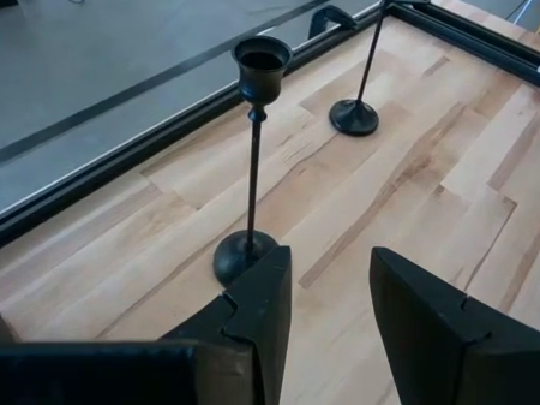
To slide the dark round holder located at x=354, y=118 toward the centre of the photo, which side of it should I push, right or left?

right

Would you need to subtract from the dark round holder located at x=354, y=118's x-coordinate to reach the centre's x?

yes

